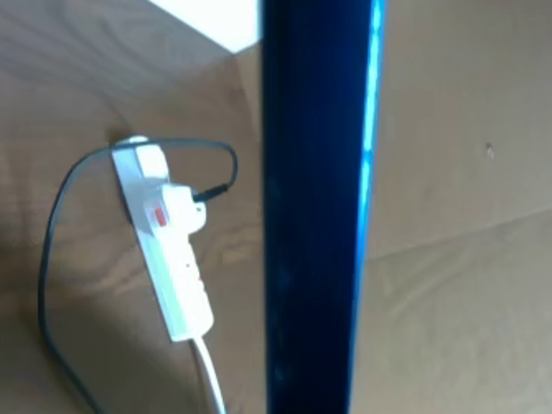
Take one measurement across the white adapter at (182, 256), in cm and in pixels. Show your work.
Real span ≈ 19.7 cm
Edges: (146, 146), (207, 331)
Span in pixels = √((207 - 146)² + (331 - 146)²) = 195 px
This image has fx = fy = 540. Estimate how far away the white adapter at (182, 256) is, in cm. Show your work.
Depth = focal length · real span / span in pixels = 540 · 19.7 / 195 = 54.6 cm
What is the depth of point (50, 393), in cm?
38.5
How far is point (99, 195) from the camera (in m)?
0.495
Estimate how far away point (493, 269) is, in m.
0.852
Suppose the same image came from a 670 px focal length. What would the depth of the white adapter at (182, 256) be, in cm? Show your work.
Depth = focal length · real span / span in pixels = 670 · 19.7 / 195 = 67.7 cm
